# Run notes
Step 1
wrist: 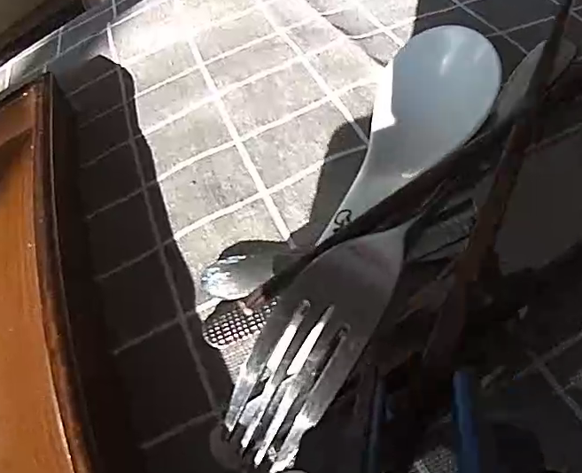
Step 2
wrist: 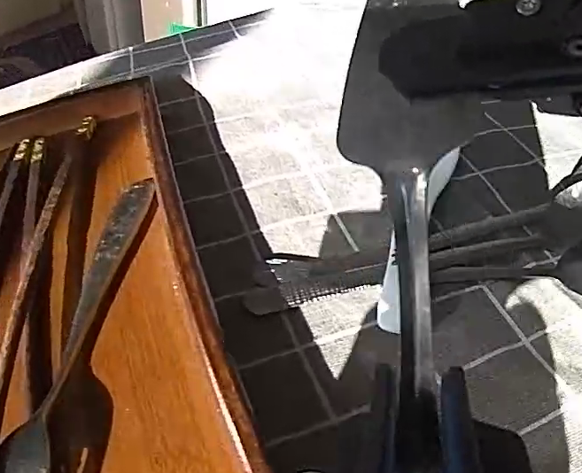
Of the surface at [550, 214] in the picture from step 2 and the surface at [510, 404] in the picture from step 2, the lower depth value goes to the surface at [510, 404] in the picture from step 2.
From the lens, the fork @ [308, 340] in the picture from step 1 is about 0.135 meters away.
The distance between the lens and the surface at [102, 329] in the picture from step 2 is 0.198 meters.
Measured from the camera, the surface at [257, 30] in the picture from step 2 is 0.393 meters away.
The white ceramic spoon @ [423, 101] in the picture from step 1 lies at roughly 0.177 meters from the camera.
